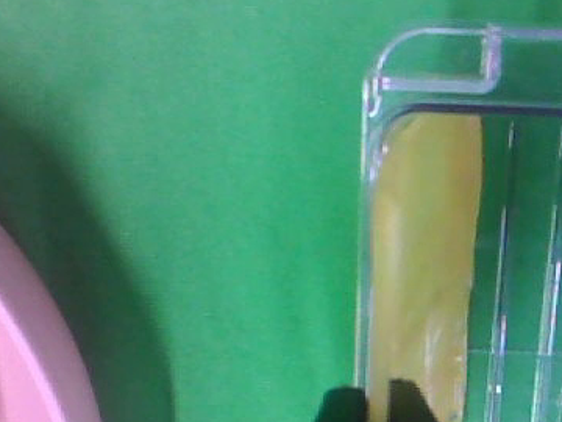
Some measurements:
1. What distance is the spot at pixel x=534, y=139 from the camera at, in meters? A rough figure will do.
0.17m
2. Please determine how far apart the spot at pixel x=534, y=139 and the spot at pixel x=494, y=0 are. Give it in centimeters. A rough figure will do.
3cm
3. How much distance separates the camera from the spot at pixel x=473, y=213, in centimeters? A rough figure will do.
17cm
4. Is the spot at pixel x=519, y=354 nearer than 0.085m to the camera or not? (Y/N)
N
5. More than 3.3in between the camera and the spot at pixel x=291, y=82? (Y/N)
Y
